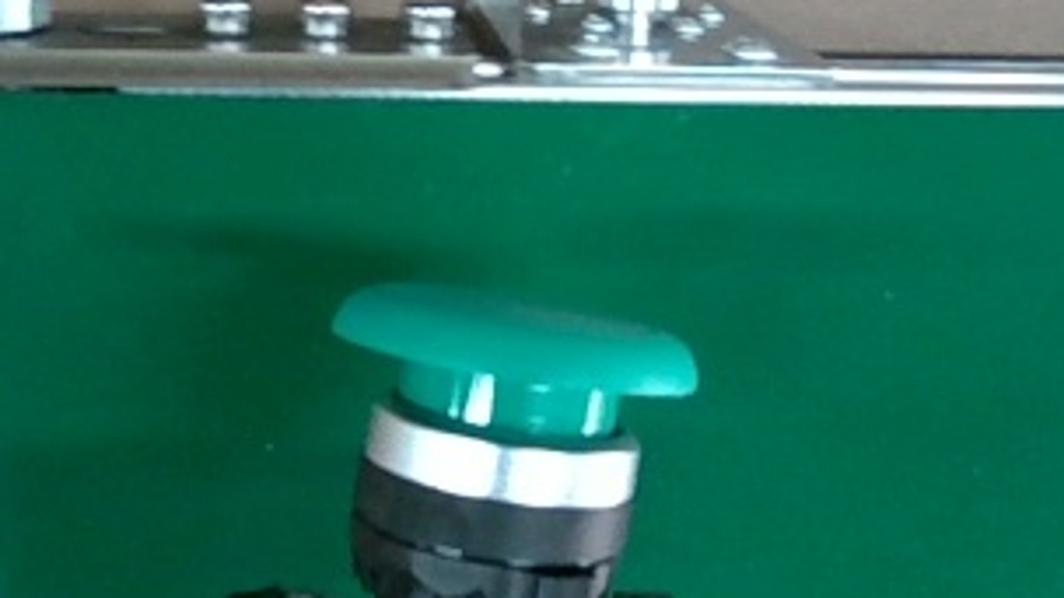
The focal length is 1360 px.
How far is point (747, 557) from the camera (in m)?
0.222
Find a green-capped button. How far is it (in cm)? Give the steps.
Location: (491, 361)
Edge pixels: (336, 330), (641, 394)
Apparent span = √((641 − 336)² + (394 − 330)²) = 312 px
Real span ≈ 3.2 cm
Distance = focal length × real span / apparent span = 1360 × 3.2 / 312 = 13.9 cm
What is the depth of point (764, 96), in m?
0.200
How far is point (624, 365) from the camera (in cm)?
13.7
